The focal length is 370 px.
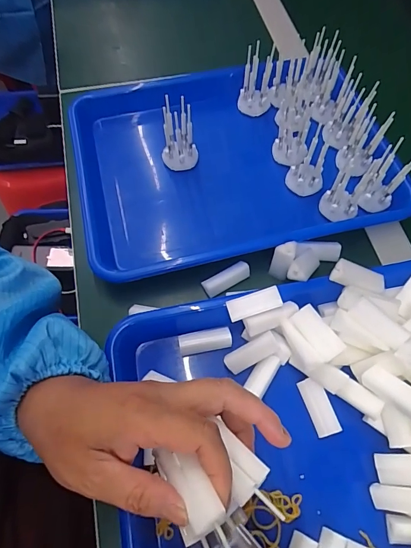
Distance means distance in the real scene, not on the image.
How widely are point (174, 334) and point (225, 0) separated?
57.7cm

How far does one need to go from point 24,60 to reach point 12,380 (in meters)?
1.032

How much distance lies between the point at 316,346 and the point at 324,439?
78 millimetres

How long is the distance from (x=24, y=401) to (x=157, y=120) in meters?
0.353

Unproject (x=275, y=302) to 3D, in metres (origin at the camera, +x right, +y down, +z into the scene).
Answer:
(0.058, 0.024, 0.303)

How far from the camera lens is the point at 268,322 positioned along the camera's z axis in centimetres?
30.9

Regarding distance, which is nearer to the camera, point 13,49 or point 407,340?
point 407,340

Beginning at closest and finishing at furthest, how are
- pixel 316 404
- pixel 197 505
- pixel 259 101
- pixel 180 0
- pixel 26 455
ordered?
pixel 197 505 < pixel 26 455 < pixel 316 404 < pixel 259 101 < pixel 180 0

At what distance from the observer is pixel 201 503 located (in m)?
0.183

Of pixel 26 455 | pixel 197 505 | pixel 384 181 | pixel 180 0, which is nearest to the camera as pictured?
pixel 197 505

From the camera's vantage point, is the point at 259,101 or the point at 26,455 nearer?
the point at 26,455

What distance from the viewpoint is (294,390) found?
1.020ft

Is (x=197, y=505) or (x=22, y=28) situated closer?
(x=197, y=505)

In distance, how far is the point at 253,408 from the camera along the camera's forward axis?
0.672 ft

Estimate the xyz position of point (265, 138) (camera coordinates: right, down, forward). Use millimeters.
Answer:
(72, -161, 436)

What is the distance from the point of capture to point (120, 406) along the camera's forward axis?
194 millimetres

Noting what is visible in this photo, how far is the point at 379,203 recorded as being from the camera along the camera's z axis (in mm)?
381

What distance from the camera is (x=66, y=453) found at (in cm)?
19.4

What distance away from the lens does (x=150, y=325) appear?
0.316 meters

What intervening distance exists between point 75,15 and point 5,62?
0.548 meters

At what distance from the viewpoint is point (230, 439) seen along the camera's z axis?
20.9 centimetres

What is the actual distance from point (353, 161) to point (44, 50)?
0.923 m

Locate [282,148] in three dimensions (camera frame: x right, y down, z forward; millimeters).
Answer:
(87, -140, 409)
